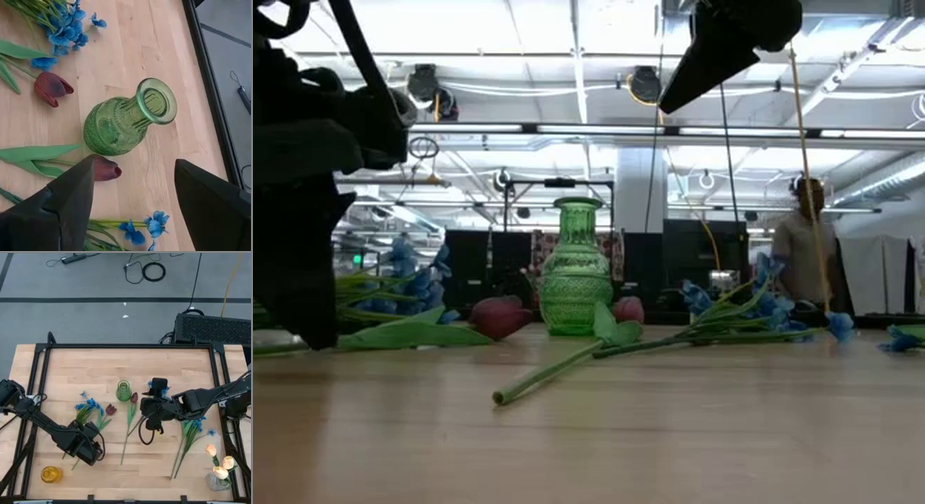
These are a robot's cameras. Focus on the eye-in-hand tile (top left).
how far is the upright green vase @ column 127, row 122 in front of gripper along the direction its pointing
About 0.144 m along the axis.
